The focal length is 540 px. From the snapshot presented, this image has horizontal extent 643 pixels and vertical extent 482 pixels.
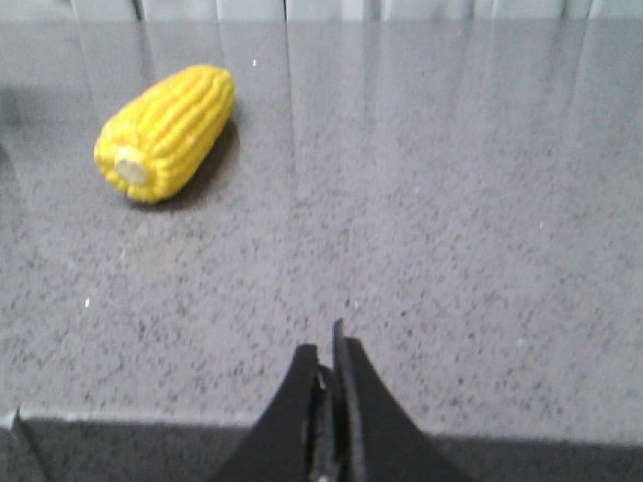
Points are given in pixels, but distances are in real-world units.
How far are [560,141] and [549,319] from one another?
7.56 inches

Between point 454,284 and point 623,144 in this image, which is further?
point 623,144

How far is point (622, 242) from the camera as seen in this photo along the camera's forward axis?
10.46 inches

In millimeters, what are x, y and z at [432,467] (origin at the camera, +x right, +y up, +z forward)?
(14, -29, 70)

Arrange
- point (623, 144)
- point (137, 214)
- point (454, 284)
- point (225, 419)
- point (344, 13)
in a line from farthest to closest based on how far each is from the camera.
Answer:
point (344, 13), point (623, 144), point (137, 214), point (454, 284), point (225, 419)

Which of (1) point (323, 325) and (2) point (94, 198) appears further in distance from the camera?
(2) point (94, 198)

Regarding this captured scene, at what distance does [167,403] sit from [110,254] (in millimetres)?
104

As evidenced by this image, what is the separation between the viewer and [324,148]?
36.9 cm

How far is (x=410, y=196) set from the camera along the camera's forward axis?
0.308 meters

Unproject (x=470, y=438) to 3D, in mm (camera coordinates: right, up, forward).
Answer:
(48, -64, 176)

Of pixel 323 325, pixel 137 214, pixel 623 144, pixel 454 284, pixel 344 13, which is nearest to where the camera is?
pixel 323 325

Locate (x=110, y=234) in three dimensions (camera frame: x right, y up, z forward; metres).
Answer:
(-0.109, 0.003, 0.279)

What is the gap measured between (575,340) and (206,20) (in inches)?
26.34

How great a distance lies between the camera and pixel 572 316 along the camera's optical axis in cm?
22.2

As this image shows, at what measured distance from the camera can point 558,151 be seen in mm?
355

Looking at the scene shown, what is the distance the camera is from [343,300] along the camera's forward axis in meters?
0.232

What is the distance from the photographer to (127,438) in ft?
0.622

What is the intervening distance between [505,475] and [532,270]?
0.099 m

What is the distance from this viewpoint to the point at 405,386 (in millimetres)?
193

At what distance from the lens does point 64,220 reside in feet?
0.960

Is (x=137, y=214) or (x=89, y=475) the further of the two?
(x=137, y=214)

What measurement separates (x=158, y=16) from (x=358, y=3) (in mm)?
269

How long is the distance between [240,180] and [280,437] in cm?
26.4
